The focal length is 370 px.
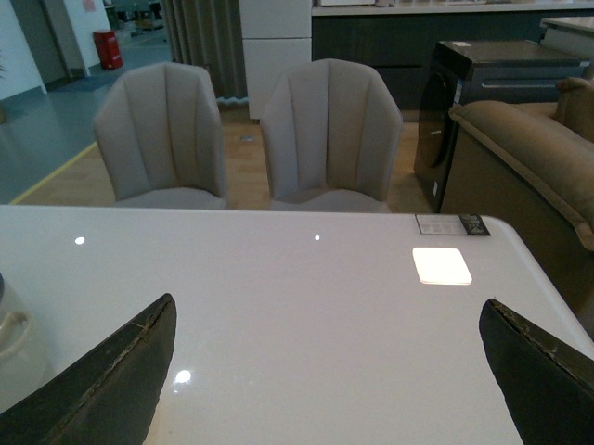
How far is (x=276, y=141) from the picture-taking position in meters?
1.21

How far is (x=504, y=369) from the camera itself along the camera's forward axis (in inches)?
3.47

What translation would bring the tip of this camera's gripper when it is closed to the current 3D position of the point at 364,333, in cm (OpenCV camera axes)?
(9.0, 13.4, 44.2)

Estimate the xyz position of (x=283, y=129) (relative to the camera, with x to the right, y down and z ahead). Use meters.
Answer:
(-0.045, -0.320, 1.209)

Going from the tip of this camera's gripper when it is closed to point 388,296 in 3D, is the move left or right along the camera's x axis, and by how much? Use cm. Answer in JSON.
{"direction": "right", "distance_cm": 14.1}

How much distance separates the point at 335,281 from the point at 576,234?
0.78 metres

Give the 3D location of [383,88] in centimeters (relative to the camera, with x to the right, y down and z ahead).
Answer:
(26.7, -42.9, 113.9)

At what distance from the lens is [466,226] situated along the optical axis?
76.9cm

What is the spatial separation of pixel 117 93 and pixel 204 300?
3.004ft

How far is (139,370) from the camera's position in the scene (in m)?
0.08

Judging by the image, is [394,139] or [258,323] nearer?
[258,323]

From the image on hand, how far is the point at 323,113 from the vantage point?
4.033 ft

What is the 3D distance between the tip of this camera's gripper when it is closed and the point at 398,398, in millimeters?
421

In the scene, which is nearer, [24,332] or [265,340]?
[24,332]

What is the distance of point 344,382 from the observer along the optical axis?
0.48 m

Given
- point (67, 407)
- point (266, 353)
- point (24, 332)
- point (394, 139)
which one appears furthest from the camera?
point (394, 139)

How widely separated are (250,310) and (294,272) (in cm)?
11.4

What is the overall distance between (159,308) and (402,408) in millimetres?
439

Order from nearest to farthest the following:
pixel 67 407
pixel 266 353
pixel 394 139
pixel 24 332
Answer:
1. pixel 67 407
2. pixel 24 332
3. pixel 266 353
4. pixel 394 139

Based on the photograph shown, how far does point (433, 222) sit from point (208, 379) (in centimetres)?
54.9

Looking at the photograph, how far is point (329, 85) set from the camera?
1.19 m

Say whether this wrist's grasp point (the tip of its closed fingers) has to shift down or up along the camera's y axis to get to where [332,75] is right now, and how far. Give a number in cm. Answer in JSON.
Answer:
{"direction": "up", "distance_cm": 50.8}

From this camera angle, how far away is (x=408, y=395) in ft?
1.51

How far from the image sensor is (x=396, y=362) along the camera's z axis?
49.9 centimetres

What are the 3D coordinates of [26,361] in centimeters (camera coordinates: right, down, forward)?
(-29.6, 14.7, 40.0)

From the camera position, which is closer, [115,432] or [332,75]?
[115,432]

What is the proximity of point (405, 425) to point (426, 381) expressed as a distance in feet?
0.23
